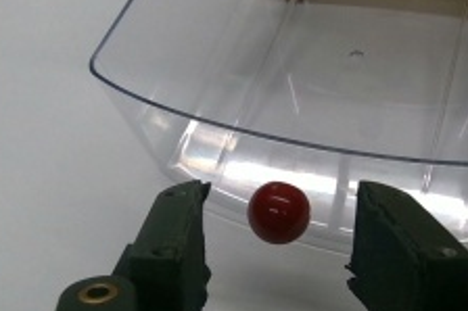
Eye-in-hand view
How wide should I open the fingers to get around the red knob? Answer: Around 17 mm, I'd say.
How far from the camera would you say the red knob is? Answer: It's about 123 mm away.
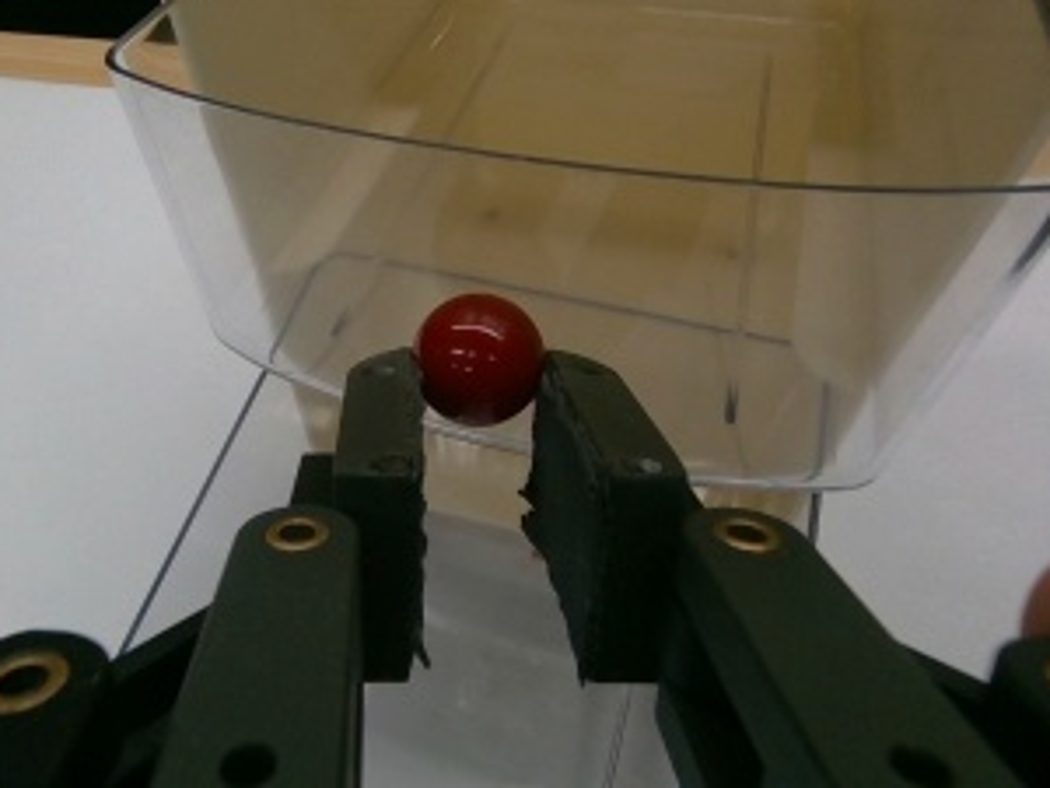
How wide should I open the fingers to get around the small red knob? Answer: Around 17 mm, I'd say.
How far from the camera would you say the small red knob is? Answer: It's about 103 mm away.
